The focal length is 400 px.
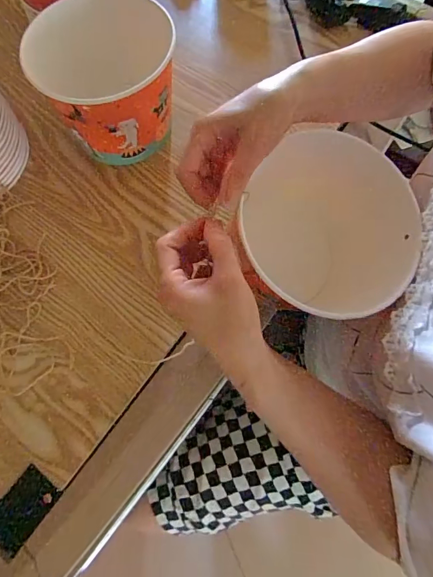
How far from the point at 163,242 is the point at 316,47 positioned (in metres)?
0.451

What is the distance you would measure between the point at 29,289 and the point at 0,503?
204mm

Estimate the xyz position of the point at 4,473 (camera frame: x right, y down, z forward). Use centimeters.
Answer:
(-20.6, 17.2, 39.3)

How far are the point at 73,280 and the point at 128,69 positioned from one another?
0.238 m

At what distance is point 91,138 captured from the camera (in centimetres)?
42.3

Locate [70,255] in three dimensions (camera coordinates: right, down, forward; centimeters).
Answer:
(-17.3, -4.3, 45.1)

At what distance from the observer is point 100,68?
0.380 meters

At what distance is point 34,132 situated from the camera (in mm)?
483

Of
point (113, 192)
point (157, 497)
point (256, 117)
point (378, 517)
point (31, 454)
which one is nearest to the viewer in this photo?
point (256, 117)

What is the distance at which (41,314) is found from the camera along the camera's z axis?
1.415 ft

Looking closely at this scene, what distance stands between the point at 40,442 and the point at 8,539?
3.21 inches

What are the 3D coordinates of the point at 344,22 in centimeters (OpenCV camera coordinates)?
(18.4, -39.1, 54.3)

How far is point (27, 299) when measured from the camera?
0.431m

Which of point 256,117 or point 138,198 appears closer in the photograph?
point 256,117

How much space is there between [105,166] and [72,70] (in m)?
0.133

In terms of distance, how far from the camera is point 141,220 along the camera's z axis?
0.468 m

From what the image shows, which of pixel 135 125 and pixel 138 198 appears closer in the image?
pixel 135 125

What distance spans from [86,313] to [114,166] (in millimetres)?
193

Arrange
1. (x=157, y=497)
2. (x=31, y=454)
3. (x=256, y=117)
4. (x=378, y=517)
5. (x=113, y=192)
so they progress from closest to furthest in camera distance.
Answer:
(x=256, y=117), (x=378, y=517), (x=31, y=454), (x=113, y=192), (x=157, y=497)

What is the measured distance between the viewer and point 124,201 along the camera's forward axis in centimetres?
47.5

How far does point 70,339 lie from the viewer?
16.80 inches

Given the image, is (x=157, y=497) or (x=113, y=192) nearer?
(x=113, y=192)

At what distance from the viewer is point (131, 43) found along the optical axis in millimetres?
393
